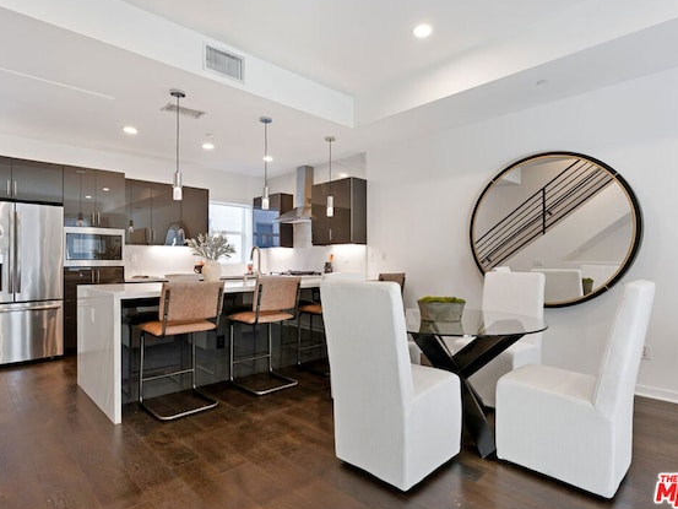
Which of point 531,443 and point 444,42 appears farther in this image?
point 444,42

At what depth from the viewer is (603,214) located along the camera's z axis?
357 centimetres

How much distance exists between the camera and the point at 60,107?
3805mm

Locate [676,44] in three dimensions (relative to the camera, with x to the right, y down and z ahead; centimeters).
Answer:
(238, -148, 290)

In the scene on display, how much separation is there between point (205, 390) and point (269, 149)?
11.0 ft

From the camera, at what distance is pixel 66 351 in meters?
4.64

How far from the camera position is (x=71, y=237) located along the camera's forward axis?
15.4ft

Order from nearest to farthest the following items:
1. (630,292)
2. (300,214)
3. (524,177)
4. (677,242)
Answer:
(630,292)
(677,242)
(524,177)
(300,214)

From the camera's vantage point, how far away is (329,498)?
6.13ft

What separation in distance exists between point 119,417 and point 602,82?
465 cm

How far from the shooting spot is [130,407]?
2948 mm

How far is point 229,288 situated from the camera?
11.0 feet

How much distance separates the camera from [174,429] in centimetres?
259

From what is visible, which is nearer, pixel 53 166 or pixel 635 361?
pixel 635 361

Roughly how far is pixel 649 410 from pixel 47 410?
14.9ft

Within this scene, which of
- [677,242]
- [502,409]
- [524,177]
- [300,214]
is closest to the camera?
[502,409]

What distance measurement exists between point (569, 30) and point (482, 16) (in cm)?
63

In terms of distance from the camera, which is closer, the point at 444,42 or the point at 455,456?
the point at 455,456

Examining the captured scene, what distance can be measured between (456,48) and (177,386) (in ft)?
12.5

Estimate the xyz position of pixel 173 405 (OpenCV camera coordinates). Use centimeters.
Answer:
(-129, 117, 301)

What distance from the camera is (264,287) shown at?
3.42 m

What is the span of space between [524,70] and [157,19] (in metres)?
2.86

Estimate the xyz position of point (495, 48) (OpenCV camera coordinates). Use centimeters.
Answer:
(130, -171, 334)
